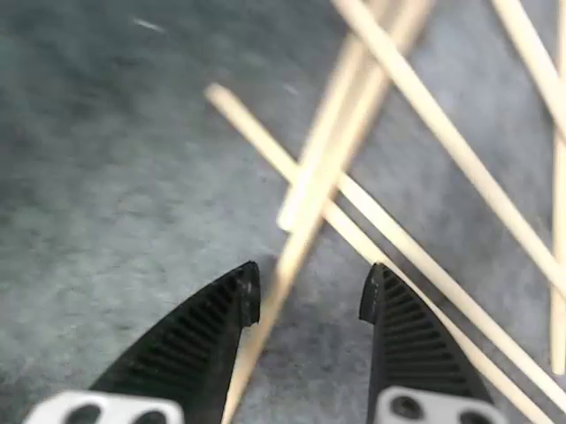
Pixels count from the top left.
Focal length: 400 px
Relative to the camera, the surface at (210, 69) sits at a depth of 4.5 inches.
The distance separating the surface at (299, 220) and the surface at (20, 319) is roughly 3.7 inches.
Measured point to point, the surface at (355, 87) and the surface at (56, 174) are 3.6 inches apart.
